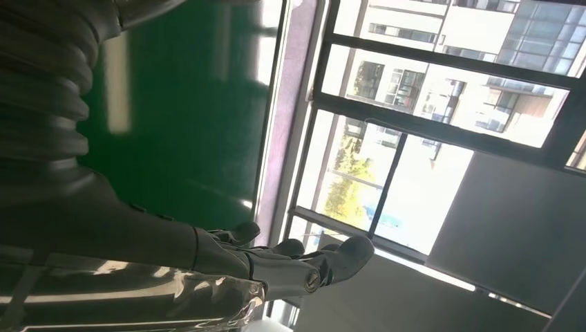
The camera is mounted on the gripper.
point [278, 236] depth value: 334.1 centimetres
